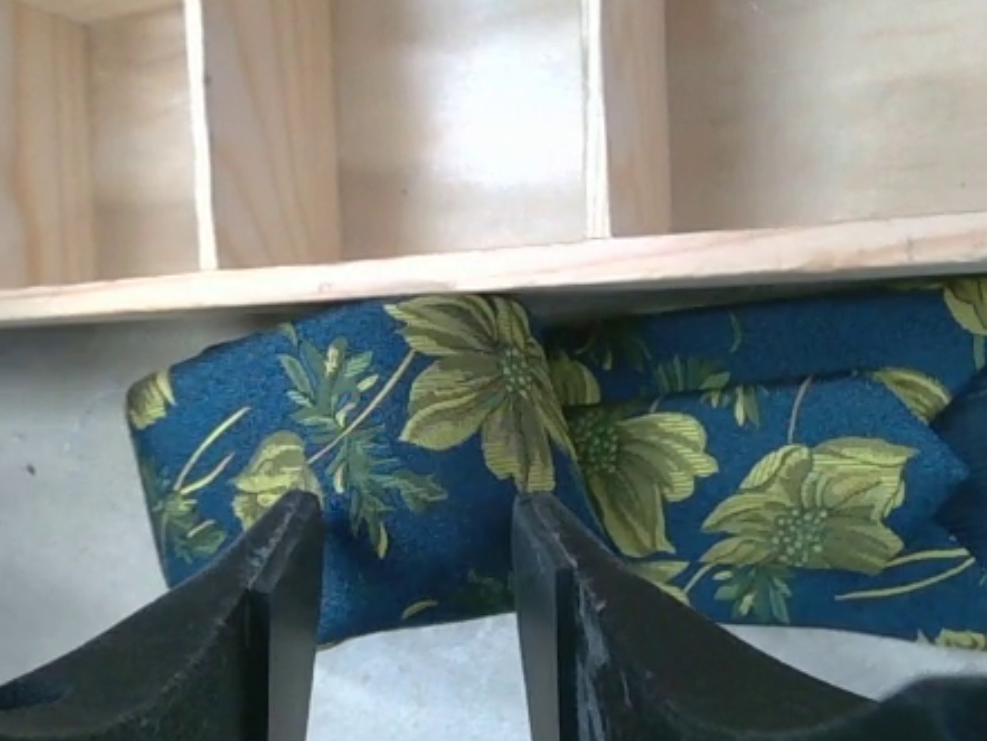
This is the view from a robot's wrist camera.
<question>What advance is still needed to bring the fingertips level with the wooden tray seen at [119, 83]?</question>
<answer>Around 14.4 centimeters</answer>
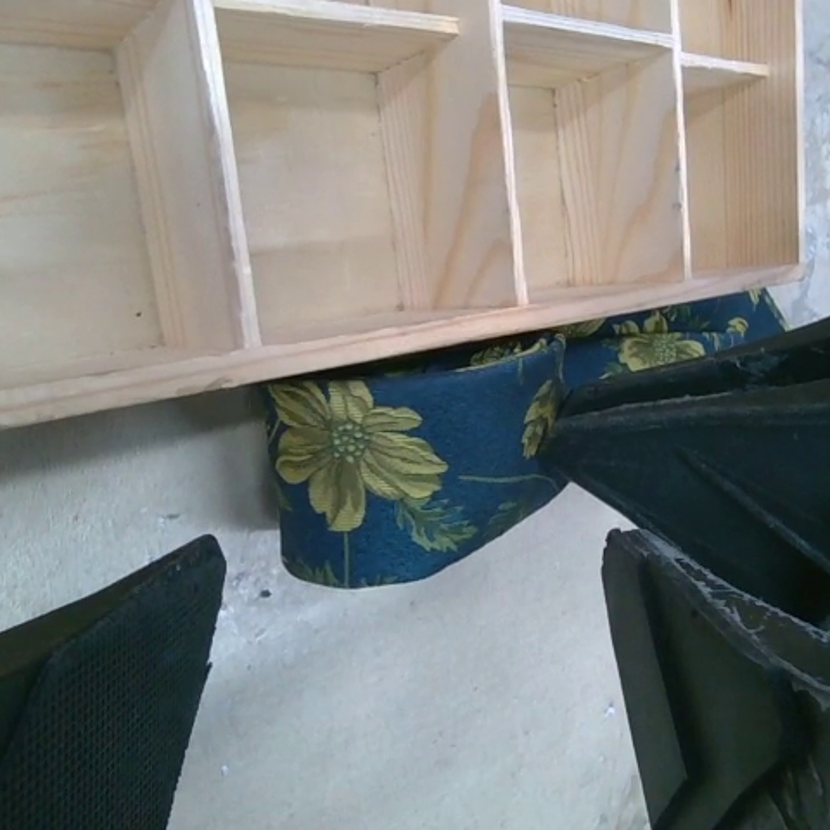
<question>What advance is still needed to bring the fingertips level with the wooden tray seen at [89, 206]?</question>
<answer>Around 7.7 centimeters</answer>
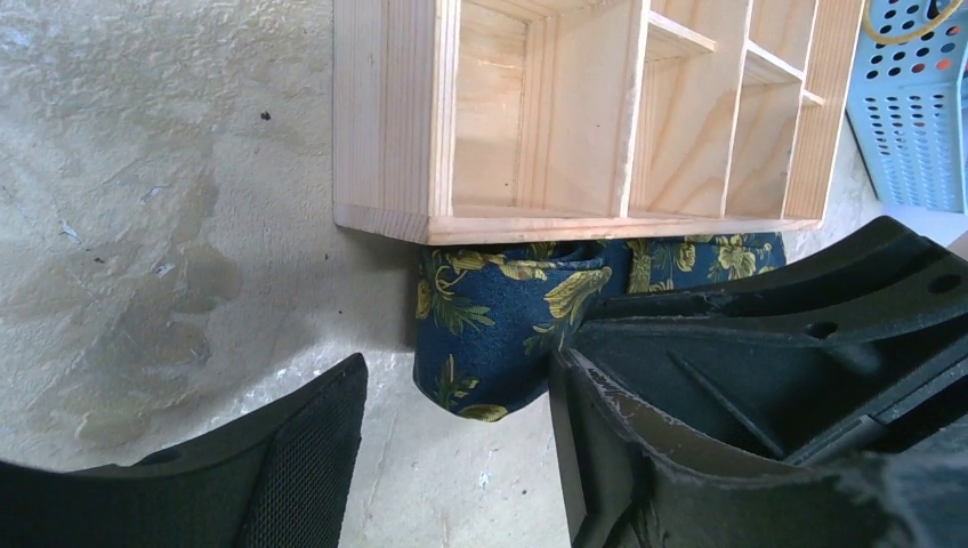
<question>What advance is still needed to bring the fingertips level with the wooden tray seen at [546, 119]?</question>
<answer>Around 8.9 centimeters</answer>
